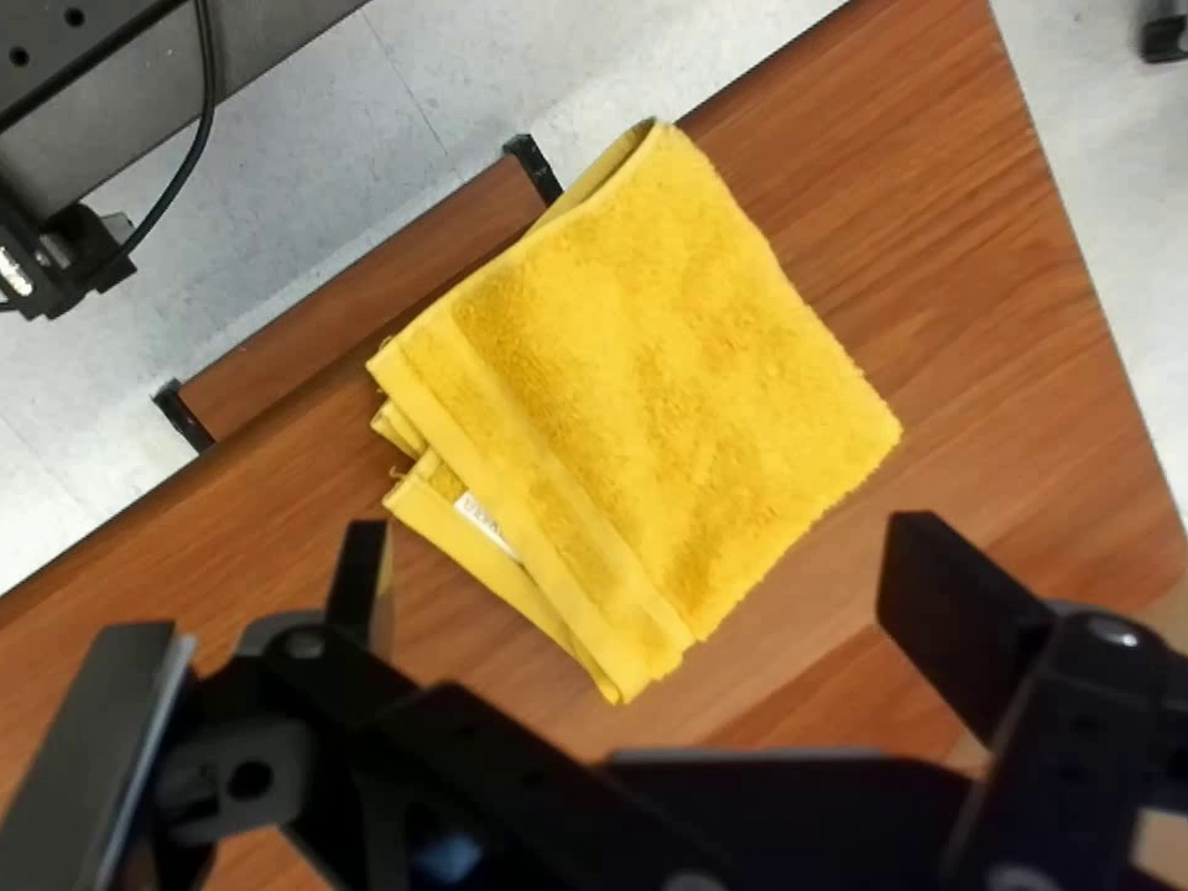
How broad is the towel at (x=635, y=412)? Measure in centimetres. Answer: 17.6 cm
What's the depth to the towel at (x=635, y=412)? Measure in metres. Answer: 0.376 m
